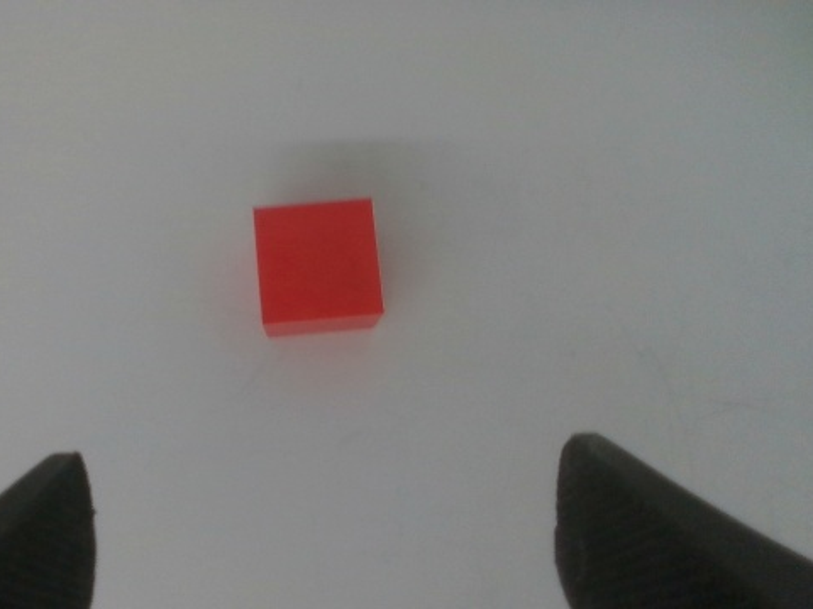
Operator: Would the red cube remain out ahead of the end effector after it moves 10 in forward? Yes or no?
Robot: No.
